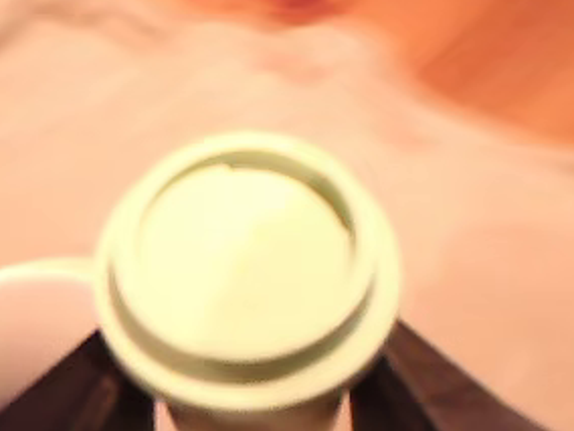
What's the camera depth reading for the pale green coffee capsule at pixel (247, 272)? 102 millimeters.
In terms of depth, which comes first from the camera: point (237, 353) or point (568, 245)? Point (237, 353).
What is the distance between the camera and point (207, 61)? 364 millimeters.
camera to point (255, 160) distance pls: 111 millimeters.
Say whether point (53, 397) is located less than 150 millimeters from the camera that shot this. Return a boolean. True
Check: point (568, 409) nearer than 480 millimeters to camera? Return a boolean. True
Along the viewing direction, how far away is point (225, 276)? 102 millimeters.
